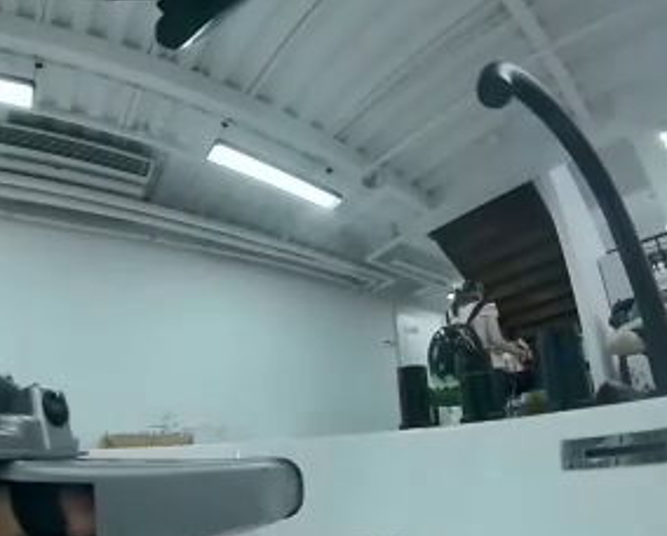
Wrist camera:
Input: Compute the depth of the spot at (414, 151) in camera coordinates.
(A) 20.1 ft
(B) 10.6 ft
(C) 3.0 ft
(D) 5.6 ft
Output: (B) 10.6 ft
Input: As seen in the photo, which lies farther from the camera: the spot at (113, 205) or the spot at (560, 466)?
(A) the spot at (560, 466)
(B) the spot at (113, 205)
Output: (B) the spot at (113, 205)
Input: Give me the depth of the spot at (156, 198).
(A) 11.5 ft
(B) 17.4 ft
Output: (A) 11.5 ft
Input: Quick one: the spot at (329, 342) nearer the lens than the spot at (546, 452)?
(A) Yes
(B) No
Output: (B) No
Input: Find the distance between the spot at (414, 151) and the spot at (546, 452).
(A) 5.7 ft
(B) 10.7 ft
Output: (B) 10.7 ft
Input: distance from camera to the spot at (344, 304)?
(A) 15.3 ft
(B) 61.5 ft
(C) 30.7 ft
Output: (A) 15.3 ft
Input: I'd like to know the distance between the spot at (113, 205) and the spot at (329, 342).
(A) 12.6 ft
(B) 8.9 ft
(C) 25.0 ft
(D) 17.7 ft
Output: (B) 8.9 ft
